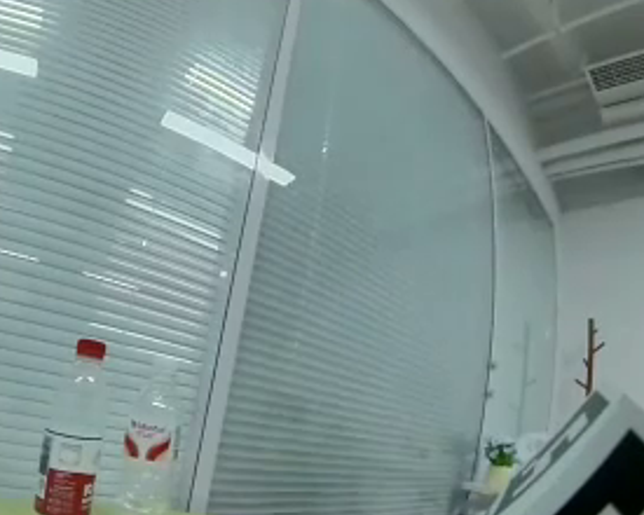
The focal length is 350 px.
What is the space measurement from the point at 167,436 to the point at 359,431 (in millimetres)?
555

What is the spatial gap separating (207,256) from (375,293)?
1.460 ft

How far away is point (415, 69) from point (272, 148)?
896 mm

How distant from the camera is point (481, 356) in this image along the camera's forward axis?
1235 mm

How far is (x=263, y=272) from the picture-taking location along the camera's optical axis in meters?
0.681

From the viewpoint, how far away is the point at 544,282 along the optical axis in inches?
75.74

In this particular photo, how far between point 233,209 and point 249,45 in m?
0.445

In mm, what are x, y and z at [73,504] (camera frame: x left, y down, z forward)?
(239, 233, 229)

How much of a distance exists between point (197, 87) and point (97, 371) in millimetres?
610

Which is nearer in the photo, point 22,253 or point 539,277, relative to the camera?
point 22,253

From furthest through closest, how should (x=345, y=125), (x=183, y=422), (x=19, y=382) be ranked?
(x=345, y=125) → (x=183, y=422) → (x=19, y=382)

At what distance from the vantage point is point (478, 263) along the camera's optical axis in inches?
52.60

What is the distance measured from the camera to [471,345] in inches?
47.20

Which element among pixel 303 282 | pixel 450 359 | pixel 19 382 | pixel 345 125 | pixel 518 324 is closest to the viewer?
pixel 19 382

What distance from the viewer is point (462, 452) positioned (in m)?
1.072

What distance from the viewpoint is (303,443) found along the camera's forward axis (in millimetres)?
649

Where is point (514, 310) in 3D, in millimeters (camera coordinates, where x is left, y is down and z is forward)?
(-835, 186, 1521)

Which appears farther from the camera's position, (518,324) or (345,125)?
(518,324)

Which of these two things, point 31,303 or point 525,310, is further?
point 525,310

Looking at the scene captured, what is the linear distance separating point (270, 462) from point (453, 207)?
1043 mm

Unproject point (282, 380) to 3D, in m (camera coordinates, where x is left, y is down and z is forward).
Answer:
(0.071, 0.233, 0.651)

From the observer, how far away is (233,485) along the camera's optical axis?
0.521 meters

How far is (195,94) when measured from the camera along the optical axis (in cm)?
69.1
